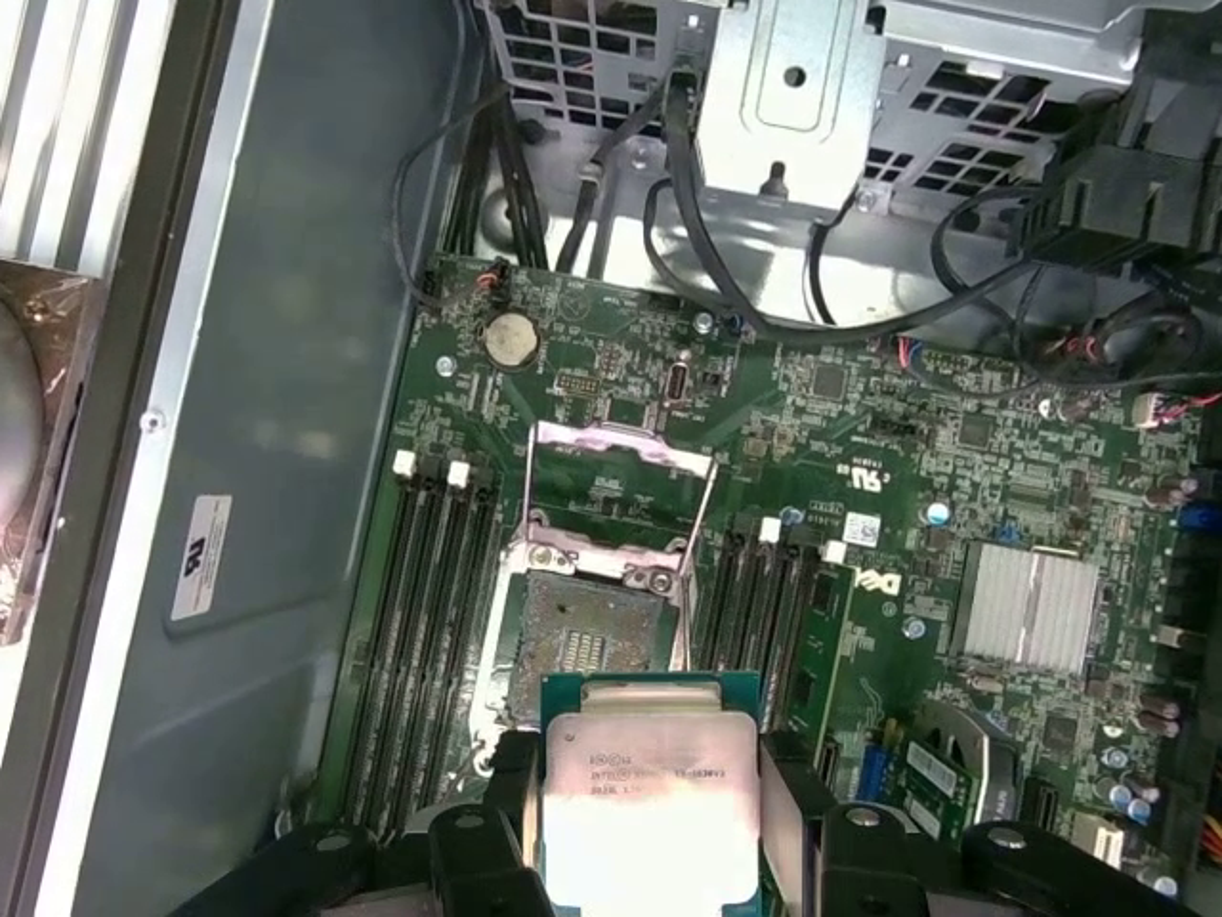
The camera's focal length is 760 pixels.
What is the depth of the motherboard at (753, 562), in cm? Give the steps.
True span ~ 30.4 cm
Edge pixels: (365, 542), (1164, 584)
Span in pixels = sqrt((1164 - 365)**2 + (584 - 542)**2) = 800 px
Distance from the camera = focal length * true span / span in pixels = 760 * 30.4 / 800 = 28.9 cm
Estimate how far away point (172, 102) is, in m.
0.15
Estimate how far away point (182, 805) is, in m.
0.20
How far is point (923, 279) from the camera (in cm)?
30.4
